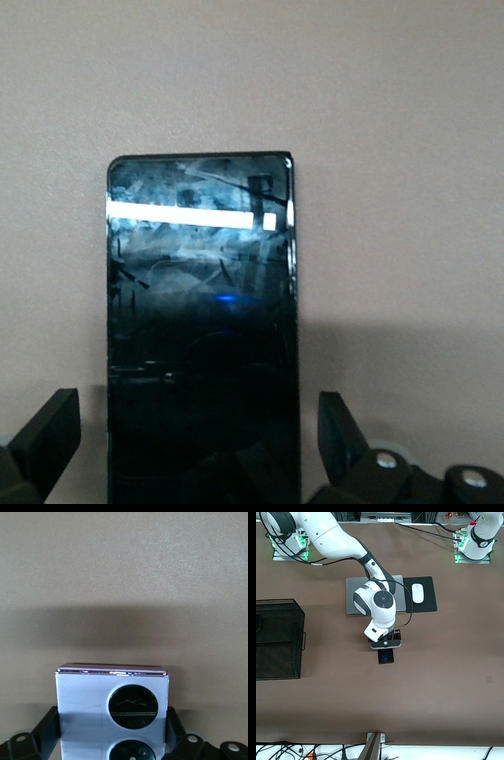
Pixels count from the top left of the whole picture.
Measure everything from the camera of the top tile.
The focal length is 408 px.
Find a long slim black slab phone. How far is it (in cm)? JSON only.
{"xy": [202, 336], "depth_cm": 15.1}
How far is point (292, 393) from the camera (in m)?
0.150
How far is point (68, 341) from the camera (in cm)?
16.3
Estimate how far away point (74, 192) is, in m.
0.165
